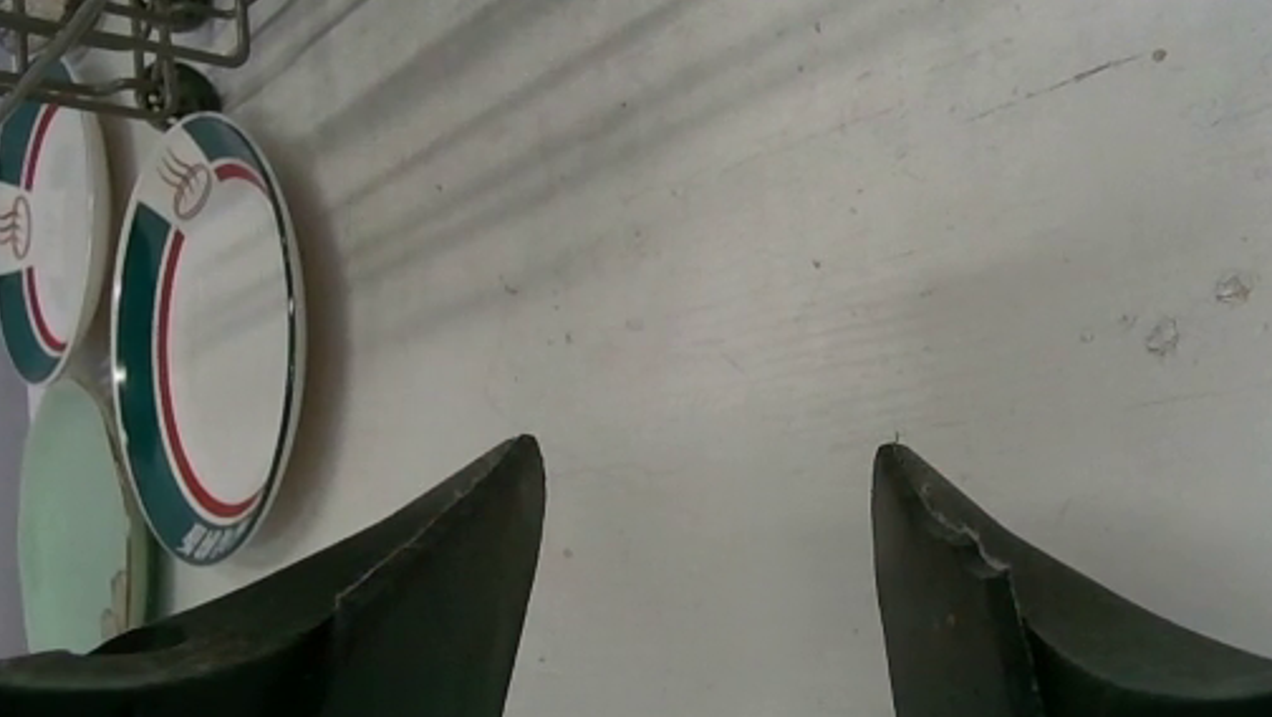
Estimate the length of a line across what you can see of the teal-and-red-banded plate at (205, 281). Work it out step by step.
Physical size ≈ 19.6 cm
Opposite edges: (208, 114), (208, 564)
Apparent size = 564 - 114 = 450 px
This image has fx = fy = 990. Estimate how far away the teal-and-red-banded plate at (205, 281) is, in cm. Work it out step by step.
Depth = focal length × physical size / apparent size = 990 × 19.6 / 450 = 43.1 cm
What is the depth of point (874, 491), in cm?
15.9
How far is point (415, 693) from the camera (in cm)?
9.4
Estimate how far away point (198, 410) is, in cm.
47.4
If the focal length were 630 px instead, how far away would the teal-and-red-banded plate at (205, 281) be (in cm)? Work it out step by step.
Depth = focal length × physical size / apparent size = 630 × 19.6 / 450 = 27.4 cm
